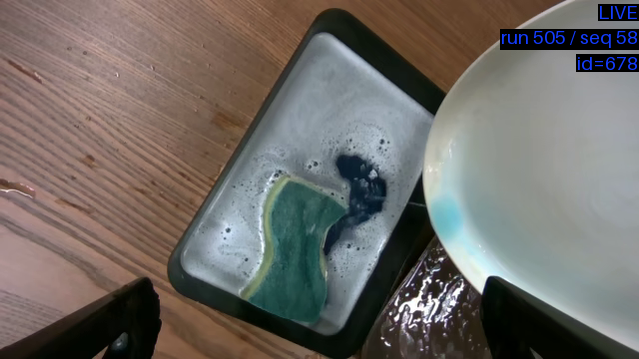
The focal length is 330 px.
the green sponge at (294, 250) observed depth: 291 mm
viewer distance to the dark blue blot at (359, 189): 328 mm
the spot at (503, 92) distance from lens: 155 mm
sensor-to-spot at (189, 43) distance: 277 mm
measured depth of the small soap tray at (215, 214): 285 mm
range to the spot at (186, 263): 278 mm
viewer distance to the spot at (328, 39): 314 mm
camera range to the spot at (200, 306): 284 mm
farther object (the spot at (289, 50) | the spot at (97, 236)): The spot at (289, 50)
